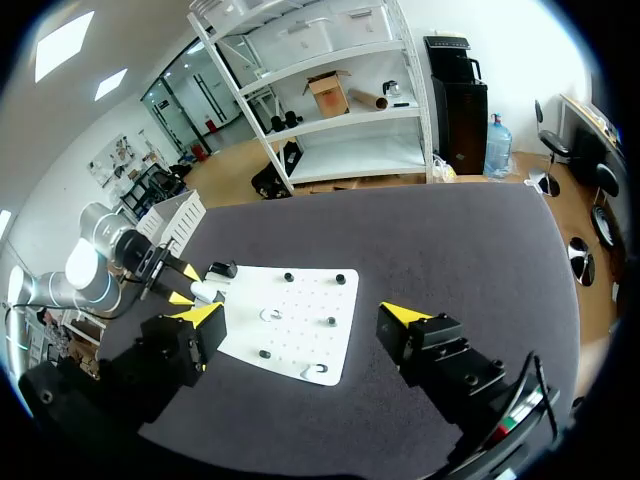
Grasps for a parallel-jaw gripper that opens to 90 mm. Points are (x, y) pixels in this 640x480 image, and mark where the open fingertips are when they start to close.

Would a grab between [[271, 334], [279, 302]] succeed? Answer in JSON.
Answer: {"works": true}

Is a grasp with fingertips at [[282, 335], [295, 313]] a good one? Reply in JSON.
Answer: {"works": false, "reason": "misses"}

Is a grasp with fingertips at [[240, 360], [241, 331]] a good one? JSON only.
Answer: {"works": false, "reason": "misses"}

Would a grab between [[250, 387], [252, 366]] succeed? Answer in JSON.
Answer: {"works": false, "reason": "misses"}

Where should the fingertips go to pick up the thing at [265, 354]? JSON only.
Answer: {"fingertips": [[265, 366], [269, 344]]}

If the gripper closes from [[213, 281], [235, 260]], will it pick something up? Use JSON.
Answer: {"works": true}

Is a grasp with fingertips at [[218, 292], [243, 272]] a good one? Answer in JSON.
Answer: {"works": false, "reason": "slips"}

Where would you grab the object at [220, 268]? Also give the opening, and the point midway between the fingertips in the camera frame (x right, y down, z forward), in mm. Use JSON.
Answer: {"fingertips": [[220, 285], [234, 258]], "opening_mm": 60, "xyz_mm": [-148, 72, 368]}

